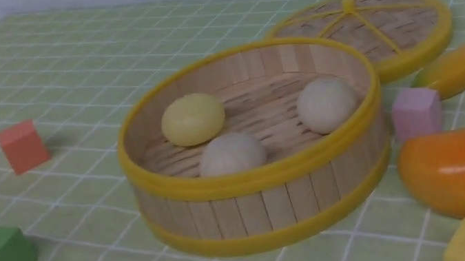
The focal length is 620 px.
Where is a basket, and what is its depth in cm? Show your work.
Location: (249, 189)
Opposite edges: (134, 192), (382, 101)
Size in pixels = sqrt((382 - 134)**2 + (192 - 101)**2) = 264 px
Actual size ~ 20.4 cm
Depth = focal length * actual size / size in pixels = 620 * 20.4 / 264 = 47.9 cm
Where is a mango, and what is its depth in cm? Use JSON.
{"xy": [462, 170], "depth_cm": 42.6}
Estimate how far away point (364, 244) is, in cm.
44.6
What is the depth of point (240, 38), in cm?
82.1
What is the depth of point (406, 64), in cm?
62.8
